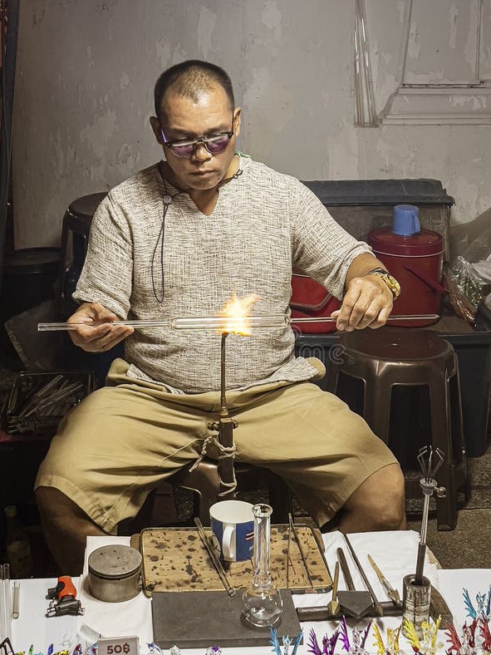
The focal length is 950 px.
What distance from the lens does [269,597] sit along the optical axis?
2.29 m

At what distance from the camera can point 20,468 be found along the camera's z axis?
3.98m

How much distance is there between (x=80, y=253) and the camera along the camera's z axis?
4.77m

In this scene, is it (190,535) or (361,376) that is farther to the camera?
(361,376)

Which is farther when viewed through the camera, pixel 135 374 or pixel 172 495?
pixel 172 495

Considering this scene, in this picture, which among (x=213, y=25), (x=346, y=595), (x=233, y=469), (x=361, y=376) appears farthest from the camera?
(x=213, y=25)

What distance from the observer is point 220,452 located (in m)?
3.15

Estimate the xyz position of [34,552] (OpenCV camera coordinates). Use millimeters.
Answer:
(-884, 942, 3950)

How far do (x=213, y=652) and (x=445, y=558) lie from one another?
2042mm

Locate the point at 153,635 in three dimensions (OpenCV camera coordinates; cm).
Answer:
(-22, 73, 224)

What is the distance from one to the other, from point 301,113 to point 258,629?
11.1 feet

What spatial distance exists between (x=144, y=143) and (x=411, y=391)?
1944mm

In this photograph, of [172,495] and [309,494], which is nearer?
[309,494]

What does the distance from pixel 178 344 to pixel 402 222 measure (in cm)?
178

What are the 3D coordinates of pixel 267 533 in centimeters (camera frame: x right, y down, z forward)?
(5, 49, 226)

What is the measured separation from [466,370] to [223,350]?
2.03 metres

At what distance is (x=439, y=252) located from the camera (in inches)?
184

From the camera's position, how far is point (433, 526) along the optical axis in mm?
4220

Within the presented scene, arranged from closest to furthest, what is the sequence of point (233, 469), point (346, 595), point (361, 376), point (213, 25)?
point (346, 595) < point (233, 469) < point (361, 376) < point (213, 25)

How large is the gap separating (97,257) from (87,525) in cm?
93

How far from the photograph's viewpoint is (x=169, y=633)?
223 centimetres

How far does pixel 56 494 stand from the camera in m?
3.15

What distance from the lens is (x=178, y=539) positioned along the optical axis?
8.75 feet
